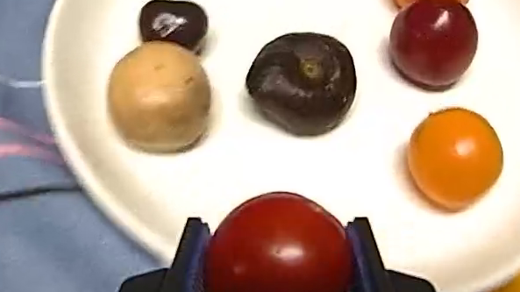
Is the gripper opening of 0.72 inches wide enough to fit around the dark wrinkled fruit @ (301, 81)?
=> No.
Which way along the image's horizontal axis does the small dark fruit @ (432, 34) need to go to meet the dark wrinkled fruit @ (301, 81)? Reply with left or right.
=> Left.
The dark wrinkled fruit @ (301, 81) is the goal: which vertical direction on screen gets the small dark fruit @ (432, 34) there?
=> Down.
